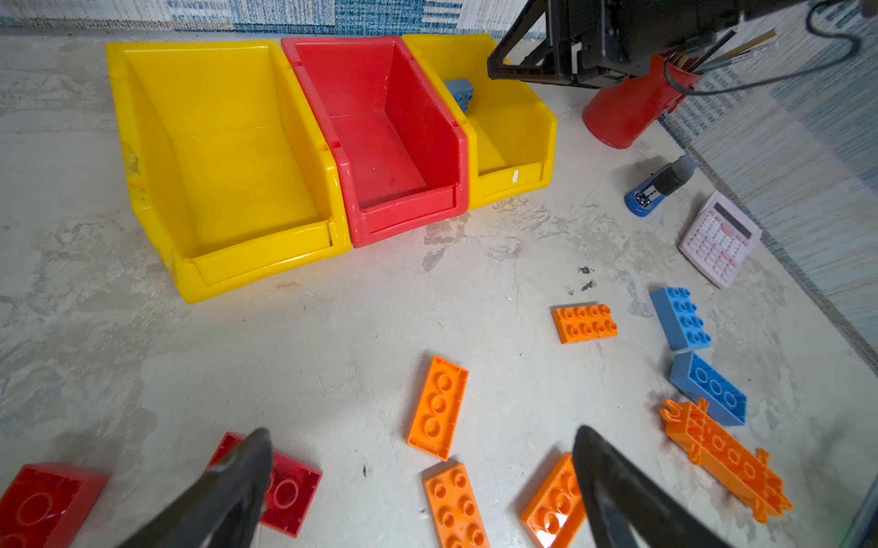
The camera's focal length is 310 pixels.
[request] Seen from the wrist camera, is moving the orange brick located at <455, 514> toward the blue brick located at <696, 377> a move to the right or to the left?
[reply] right
[request] How must the blue brick located at <696, 377> translate in the camera frame (left/right, up/down, forward/back) to arrive where the orange lego located at <431, 434> is? (in m) Use signs: + is right and up and forward.
[reply] [-0.262, -0.015, -0.071]
[request] Can you tell me if the orange lego located at <431, 434> is too wide for a gripper that opens to 0.06 m? Yes or no?
[reply] no
[request] What vertical direction in the picture is the blue brick located at <696, 377> from the orange brick located at <455, 514>, up or down?
[reply] up
